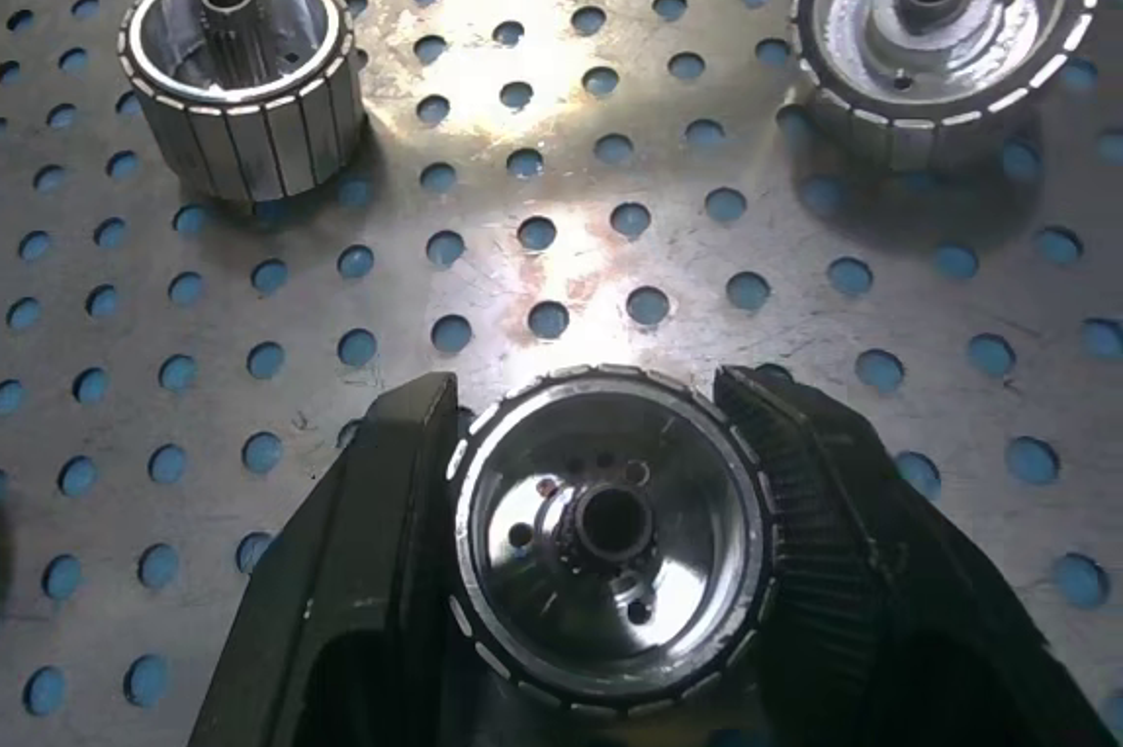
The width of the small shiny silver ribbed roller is 3.7 cm.
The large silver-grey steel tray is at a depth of 13.0 cm.
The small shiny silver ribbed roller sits 8.6 cm from the camera.
